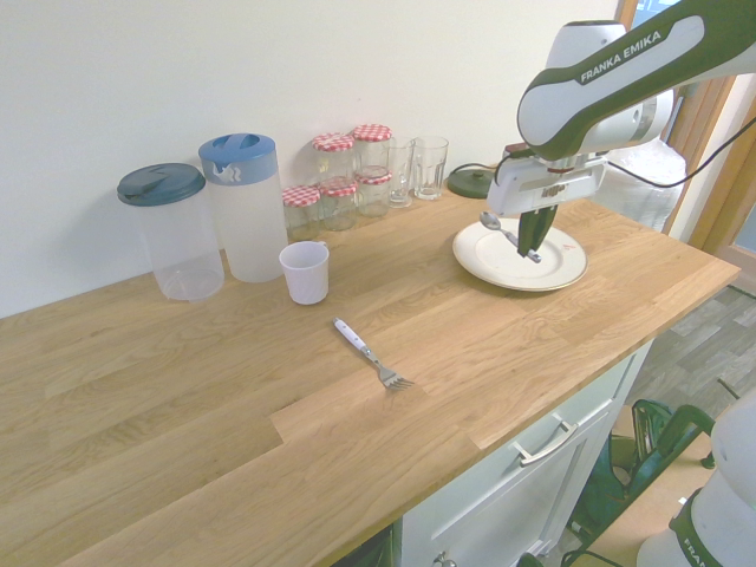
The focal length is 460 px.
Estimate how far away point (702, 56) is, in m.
0.37
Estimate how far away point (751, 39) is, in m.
0.34
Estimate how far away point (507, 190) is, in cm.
65.6
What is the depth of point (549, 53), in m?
0.59
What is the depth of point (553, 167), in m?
0.65
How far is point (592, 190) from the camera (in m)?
0.73
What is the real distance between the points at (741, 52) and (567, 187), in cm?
35.2
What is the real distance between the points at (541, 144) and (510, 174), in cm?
12.6
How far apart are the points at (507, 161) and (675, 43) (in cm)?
27.2
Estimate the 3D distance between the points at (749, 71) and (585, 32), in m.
0.22
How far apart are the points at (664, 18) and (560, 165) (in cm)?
26.5
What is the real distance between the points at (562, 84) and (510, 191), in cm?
19.7
